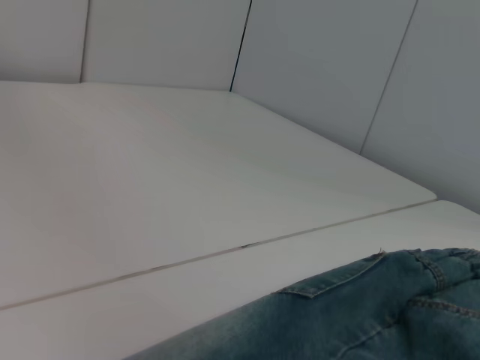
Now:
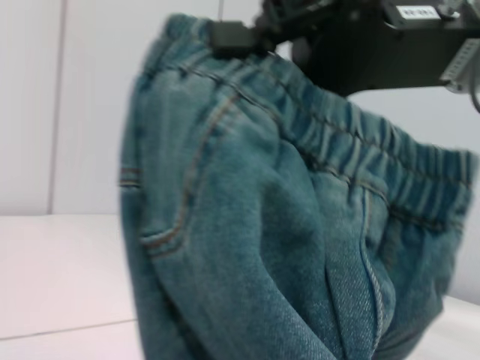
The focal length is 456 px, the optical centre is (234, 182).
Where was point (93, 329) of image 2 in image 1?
[209, 265]
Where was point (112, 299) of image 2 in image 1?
[206, 221]
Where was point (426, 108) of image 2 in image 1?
out of view
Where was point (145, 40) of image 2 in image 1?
out of view
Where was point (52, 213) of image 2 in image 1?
[84, 81]
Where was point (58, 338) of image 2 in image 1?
[184, 277]
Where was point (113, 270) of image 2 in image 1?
[187, 177]
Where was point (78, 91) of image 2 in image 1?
out of view
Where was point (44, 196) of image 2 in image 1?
[78, 62]
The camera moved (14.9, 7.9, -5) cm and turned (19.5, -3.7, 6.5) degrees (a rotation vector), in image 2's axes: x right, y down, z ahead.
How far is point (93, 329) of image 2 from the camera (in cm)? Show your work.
Same point in image 1: (209, 265)
Lens distortion: small
Without the rotation = (209, 265) rotated by (-19.5, 3.7, -6.5) degrees = (258, 444)
Disparity in x = 258 - 93 = 165 px
Pixels from centre = 258 - 234 = 24 px
Depth = (focal length · move right - pixels from centre · move ahead) / disparity = (456 · 14.9 - 24 · (-5)) / 165 = (6794.4 - (-120)) / 165 = 6914.4 / 165 = 41.9 cm
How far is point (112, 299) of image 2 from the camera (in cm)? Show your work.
Same point in image 1: (206, 221)
Lens distortion: small
Without the rotation = (206, 221) rotated by (-19.5, 3.7, -6.5) degrees = (249, 390)
Disparity in x = 249 - 112 = 137 px
Pixels from centre = 249 - 234 = 15 px
Depth = (focal length · move right - pixels from centre · move ahead) / disparity = (456 · 14.9 - 15 · (-5)) / 137 = (6794.4 - (-75)) / 137 = 6869.4 / 137 = 50.1 cm
